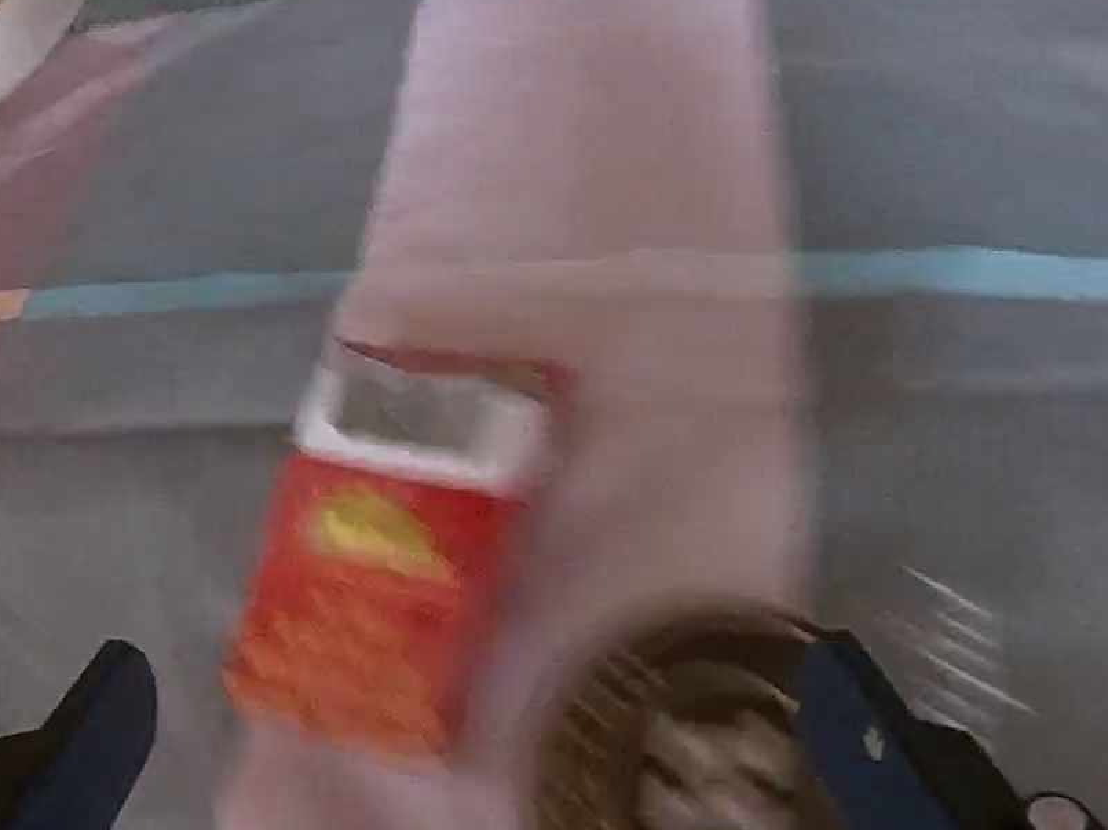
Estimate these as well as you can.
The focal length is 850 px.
[INFO] length estimate for the red carton located at <388, 567>: 8.8 cm
[INFO] the red carton located at <388, 567> grip opening: 5.6 cm
[INFO] lens-to-striped bedspread located at <581, 141> distance: 26.0 cm
[INFO] camera depth of the round brown emblem located at <691, 788>: 16.7 cm
